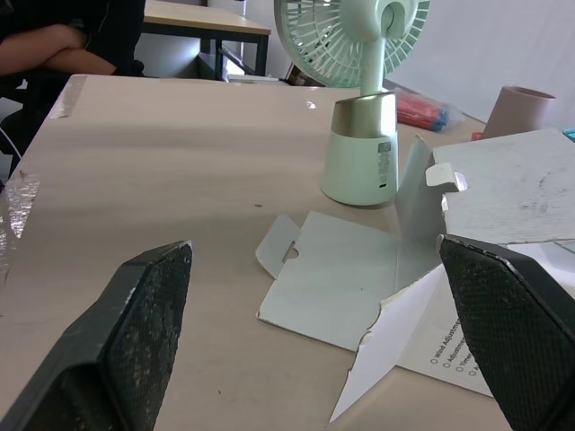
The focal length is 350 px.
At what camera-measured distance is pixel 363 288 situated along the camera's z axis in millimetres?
249

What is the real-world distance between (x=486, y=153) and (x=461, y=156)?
1.5 centimetres

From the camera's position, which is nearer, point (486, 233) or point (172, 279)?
point (172, 279)

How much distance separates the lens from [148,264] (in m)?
0.076

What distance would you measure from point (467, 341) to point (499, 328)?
15mm

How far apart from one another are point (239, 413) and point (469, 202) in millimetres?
155

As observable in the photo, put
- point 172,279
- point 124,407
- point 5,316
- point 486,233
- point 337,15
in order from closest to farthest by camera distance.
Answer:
point 124,407 < point 172,279 < point 486,233 < point 5,316 < point 337,15

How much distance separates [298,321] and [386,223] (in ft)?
0.508

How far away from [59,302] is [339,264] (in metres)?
0.184

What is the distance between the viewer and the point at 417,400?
0.181 metres

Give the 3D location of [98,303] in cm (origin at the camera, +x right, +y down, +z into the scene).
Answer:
(-3.6, 1.6, 6.6)

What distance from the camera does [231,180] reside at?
358mm

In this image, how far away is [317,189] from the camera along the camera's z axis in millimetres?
370

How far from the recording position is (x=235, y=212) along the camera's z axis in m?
0.310

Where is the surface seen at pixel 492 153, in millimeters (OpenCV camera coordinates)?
(135, -42, 233)

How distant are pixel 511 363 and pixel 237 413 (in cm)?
13.1

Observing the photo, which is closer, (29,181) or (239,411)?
(239,411)

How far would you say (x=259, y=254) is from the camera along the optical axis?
0.264 metres

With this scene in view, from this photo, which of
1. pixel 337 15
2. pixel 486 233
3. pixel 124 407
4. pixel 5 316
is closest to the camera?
pixel 124 407

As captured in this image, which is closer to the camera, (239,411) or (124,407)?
(124,407)

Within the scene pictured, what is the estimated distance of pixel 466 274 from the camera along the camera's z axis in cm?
8.6

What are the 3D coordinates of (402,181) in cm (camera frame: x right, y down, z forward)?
(11.4, -3.5, 35.4)

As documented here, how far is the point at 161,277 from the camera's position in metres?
0.078
